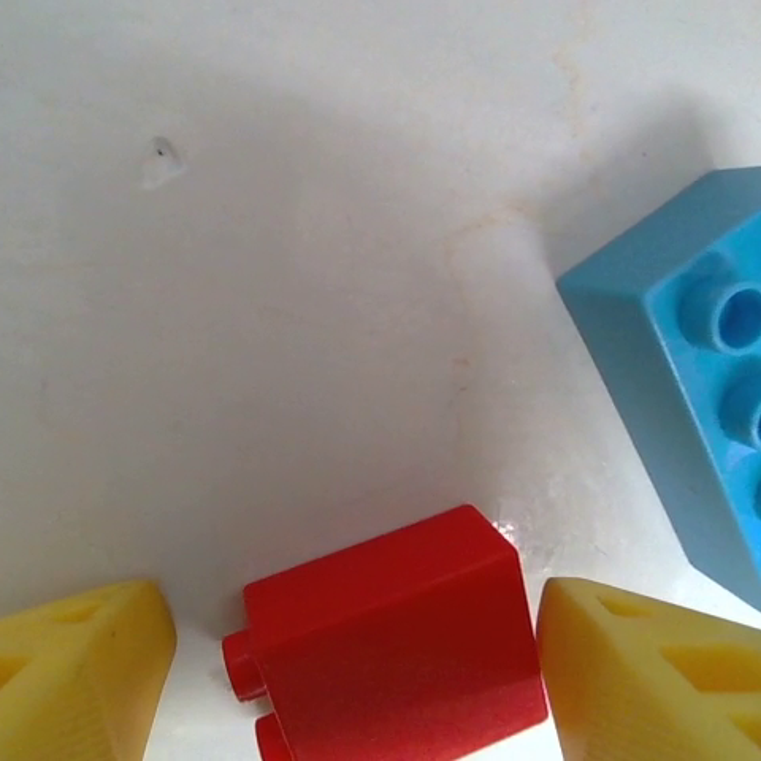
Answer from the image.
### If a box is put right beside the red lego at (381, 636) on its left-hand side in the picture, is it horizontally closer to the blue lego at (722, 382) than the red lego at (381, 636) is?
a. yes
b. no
b. no

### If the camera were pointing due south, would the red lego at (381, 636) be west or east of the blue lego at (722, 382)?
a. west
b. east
b. east

